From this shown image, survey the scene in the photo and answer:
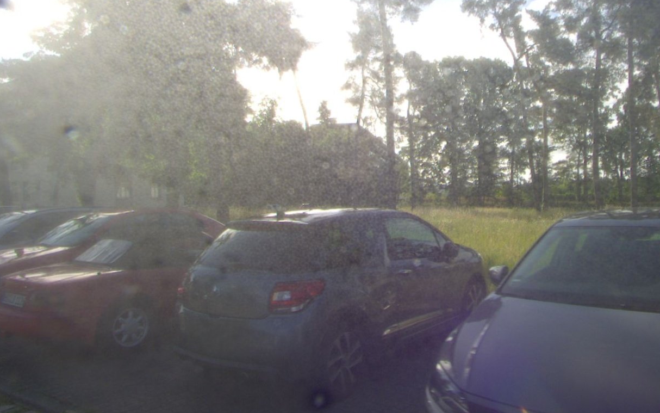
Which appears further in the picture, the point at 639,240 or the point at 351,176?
the point at 351,176

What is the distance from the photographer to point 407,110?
179 feet

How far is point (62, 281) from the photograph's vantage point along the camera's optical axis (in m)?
5.55

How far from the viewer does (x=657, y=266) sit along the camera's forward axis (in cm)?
444

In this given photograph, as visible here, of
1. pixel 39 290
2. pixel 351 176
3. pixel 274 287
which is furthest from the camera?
pixel 351 176

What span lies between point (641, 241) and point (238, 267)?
286 cm

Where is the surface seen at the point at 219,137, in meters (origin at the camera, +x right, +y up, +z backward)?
(-3.83, 2.32, -19.55)

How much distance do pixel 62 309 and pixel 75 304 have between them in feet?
0.36

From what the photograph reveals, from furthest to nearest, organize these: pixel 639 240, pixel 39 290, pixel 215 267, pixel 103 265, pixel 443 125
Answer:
pixel 443 125 → pixel 103 265 → pixel 39 290 → pixel 215 267 → pixel 639 240

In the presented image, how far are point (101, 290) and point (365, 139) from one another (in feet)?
181

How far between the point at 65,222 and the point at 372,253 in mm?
6258

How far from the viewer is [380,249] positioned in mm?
4768

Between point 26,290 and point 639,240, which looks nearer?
point 639,240

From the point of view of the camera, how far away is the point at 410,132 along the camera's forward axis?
5394 centimetres

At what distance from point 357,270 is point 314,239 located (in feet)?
1.41

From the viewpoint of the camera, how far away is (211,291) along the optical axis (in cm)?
438

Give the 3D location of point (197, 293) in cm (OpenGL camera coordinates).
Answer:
(-104, -67, -444)

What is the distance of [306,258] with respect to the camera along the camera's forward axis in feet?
13.8

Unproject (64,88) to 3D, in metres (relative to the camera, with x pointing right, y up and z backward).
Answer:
(-7.02, 3.03, -15.40)

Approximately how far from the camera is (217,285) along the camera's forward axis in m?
4.31

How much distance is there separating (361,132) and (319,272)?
5634 centimetres

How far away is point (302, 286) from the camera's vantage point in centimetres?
408

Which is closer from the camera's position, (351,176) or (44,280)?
(44,280)
